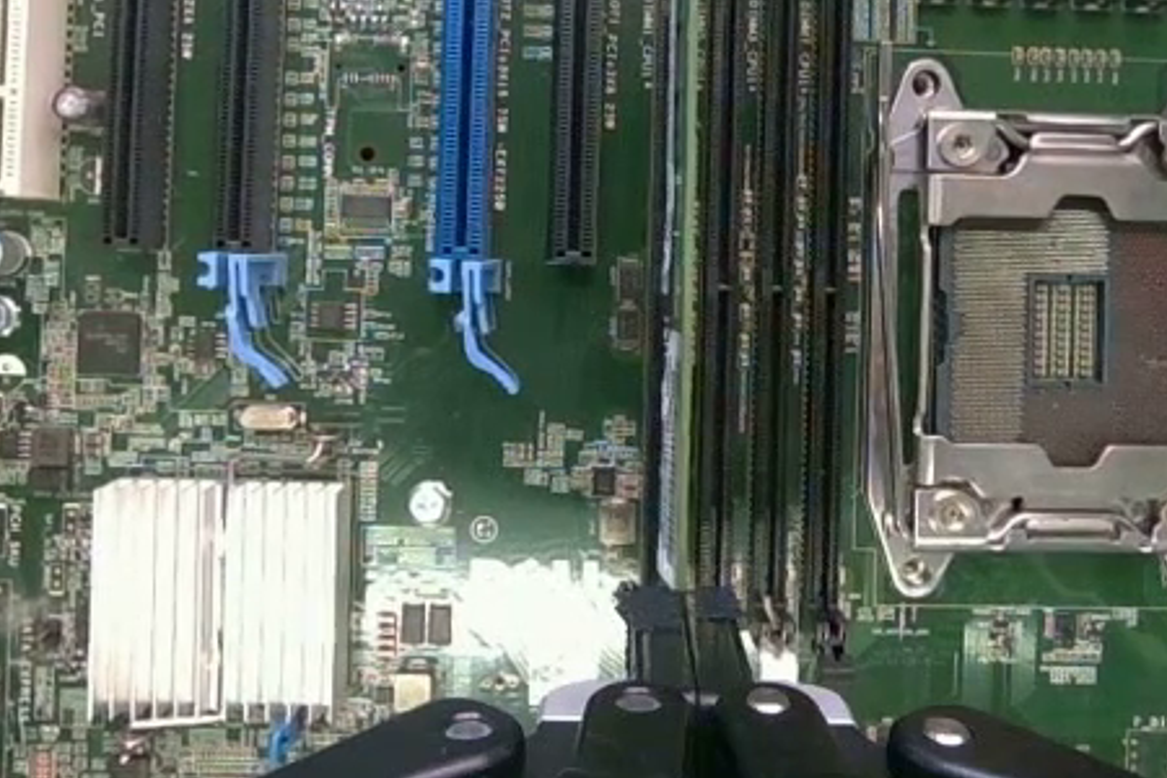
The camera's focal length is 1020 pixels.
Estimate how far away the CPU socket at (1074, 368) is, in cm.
19.7
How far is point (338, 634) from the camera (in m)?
0.19
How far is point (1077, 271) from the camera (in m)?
0.20
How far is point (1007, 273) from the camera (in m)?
0.20
